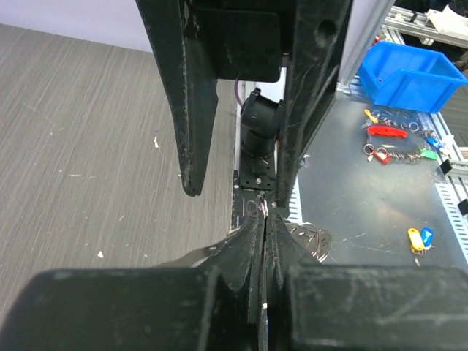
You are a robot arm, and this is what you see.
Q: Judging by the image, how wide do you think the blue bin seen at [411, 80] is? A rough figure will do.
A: The true width of the blue bin seen at [411, 80] is 0.26 m.
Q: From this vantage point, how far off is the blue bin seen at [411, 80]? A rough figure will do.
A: The distance from the camera to the blue bin seen at [411, 80] is 0.79 m.
